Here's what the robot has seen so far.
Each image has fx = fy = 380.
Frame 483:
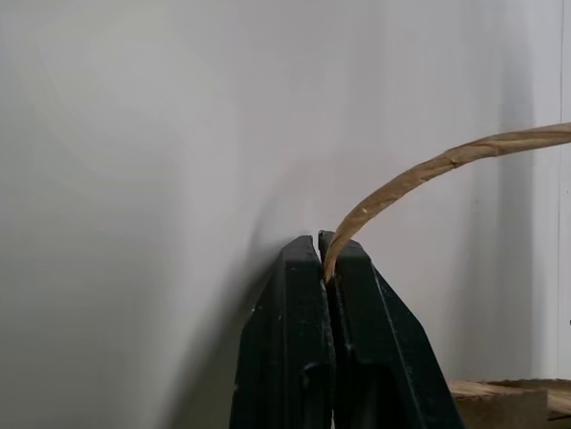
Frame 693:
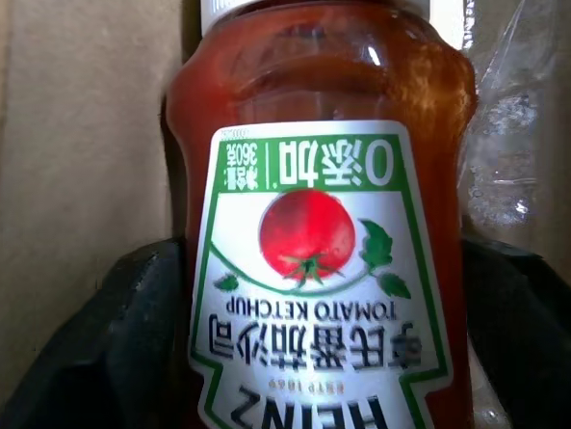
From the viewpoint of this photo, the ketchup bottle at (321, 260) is 7 cm away.
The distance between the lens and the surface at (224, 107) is 7 cm.
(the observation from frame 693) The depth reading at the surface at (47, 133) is 7 cm.
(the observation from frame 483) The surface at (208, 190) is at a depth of 8 cm.
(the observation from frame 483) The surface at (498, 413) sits 8 cm from the camera.
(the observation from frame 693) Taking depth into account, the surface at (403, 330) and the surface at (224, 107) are 5 cm apart.
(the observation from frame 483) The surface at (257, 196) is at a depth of 9 cm.
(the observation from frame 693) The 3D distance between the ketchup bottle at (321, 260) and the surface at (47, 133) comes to 6 cm.
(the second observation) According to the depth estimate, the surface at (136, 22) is 9 cm from the camera.
